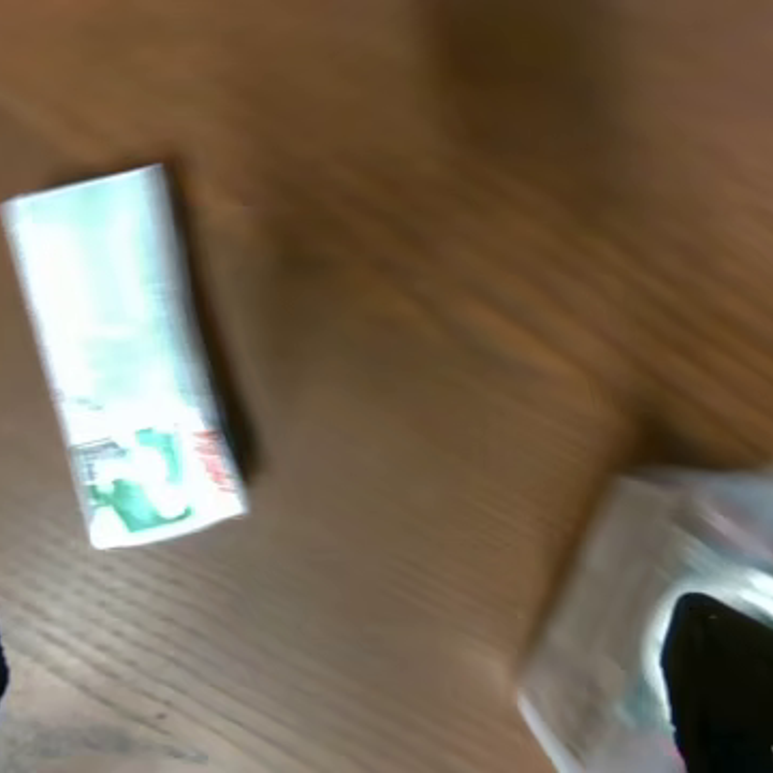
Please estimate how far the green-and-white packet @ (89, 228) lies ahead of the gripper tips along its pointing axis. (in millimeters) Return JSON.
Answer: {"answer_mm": 152}
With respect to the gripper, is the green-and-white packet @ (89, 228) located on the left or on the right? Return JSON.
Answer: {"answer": "left"}
